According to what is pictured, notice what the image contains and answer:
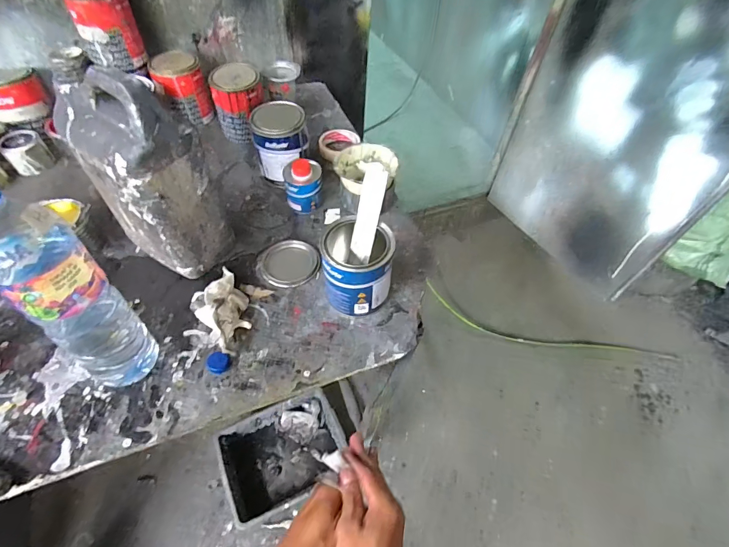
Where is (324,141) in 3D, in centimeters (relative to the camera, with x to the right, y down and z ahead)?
(-9.4, -31.0, 89.0)

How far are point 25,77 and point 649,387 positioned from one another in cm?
220.4

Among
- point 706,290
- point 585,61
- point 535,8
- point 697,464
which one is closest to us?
point 585,61

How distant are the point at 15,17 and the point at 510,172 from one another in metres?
1.60

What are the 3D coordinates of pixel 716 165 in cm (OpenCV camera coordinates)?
(95.0, -29.0, 102.3)

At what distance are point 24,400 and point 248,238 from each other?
1.307 feet

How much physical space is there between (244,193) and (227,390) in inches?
16.65

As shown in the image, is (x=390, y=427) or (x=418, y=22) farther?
(x=418, y=22)

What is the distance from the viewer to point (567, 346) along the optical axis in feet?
5.33

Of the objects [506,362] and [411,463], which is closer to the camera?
[411,463]

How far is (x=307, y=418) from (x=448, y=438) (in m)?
0.52

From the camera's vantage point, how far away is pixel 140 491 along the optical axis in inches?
49.58

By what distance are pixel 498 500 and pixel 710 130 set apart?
127.0 cm

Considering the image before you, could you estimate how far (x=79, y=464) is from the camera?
18.42 inches

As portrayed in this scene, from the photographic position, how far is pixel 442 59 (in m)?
2.21

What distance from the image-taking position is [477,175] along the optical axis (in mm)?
2002

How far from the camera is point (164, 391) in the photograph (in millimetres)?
533

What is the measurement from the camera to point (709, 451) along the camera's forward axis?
1.39 m

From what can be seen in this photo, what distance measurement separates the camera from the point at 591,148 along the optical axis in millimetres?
1296

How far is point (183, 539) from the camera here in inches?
46.95

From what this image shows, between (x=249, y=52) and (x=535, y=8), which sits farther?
(x=535, y=8)

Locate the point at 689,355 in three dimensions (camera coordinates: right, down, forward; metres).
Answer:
(1.452, 0.367, 1.695)

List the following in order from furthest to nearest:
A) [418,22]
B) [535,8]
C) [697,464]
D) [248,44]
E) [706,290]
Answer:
1. [418,22]
2. [706,290]
3. [535,8]
4. [697,464]
5. [248,44]
